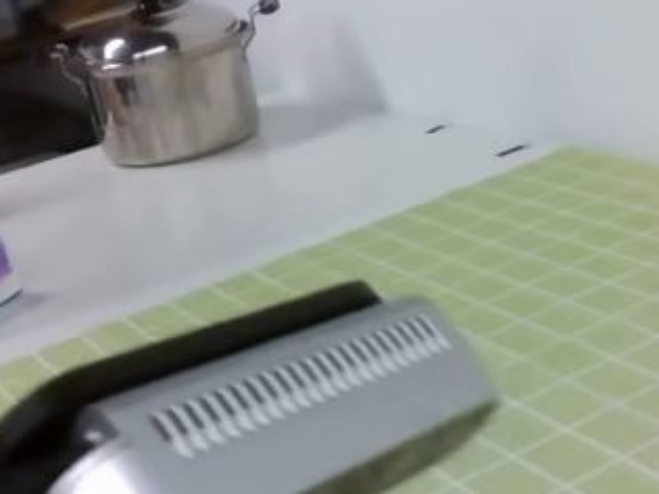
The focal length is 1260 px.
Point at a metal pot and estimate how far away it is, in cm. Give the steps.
Pixel: (169, 84)
Edges: (162, 12), (193, 157)
Apparent size = √((193 - 162)² + (157 - 12)²) = 148 px
Real size ≈ 17.1 cm
Depth = focal length · real size / apparent size = 1260 · 17.1 / 148 = 145.6 cm
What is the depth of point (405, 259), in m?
1.030
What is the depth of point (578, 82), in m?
1.201
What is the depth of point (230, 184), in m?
1.329
